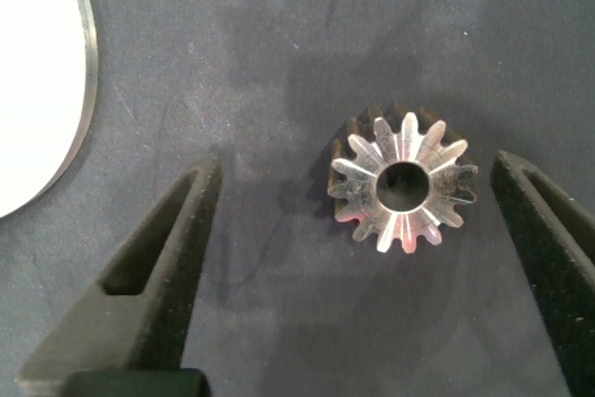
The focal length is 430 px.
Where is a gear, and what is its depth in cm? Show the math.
Location: (397, 188)
Edge pixels: (330, 175), (460, 181)
Size in pixels = √((460 − 330)² + (181 − 175)²) = 130 px
Real size ≈ 3.6 cm
Distance = focal length × real size / size in pixels = 430 × 3.6 / 130 = 11.9 cm
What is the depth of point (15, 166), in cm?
14.2
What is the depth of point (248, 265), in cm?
15.9
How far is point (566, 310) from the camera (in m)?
0.085
